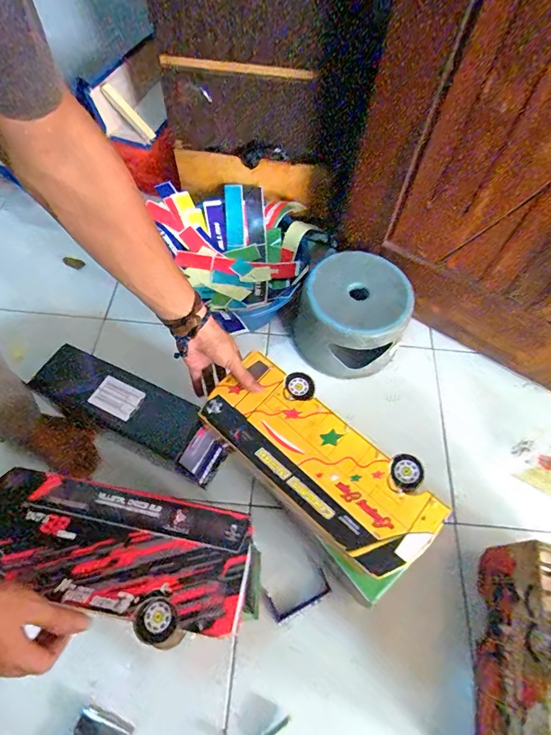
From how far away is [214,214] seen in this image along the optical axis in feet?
3.094

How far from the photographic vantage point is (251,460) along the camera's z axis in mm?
551

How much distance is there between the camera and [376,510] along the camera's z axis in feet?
1.713

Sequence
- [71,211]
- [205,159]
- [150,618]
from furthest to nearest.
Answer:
[205,159]
[150,618]
[71,211]

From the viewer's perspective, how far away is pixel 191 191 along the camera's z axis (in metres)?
0.945

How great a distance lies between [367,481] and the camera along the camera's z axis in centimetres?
53.3

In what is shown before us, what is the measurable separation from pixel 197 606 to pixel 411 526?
0.280 m

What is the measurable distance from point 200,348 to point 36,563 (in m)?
0.318

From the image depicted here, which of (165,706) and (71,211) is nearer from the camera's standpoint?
(71,211)

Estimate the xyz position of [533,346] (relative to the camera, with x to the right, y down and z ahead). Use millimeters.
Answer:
(538, -44, 824)

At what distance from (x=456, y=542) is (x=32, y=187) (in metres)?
0.826

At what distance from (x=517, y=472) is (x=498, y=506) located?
0.279ft

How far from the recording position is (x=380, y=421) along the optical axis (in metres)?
0.882

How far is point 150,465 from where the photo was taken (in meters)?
0.758

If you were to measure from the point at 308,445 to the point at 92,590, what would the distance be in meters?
0.308

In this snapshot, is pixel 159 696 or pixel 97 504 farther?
pixel 159 696

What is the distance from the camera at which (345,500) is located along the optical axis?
52.4cm

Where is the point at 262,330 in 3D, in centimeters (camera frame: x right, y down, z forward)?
(-3.0, -8.9, 94.3)

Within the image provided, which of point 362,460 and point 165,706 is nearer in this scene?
point 362,460

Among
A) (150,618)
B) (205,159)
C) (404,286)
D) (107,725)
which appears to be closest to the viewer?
(150,618)

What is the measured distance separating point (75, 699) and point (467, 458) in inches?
32.13

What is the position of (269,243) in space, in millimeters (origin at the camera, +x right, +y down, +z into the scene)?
(-13, -296, 940)

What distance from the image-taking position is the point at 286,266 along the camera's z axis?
3.019 feet
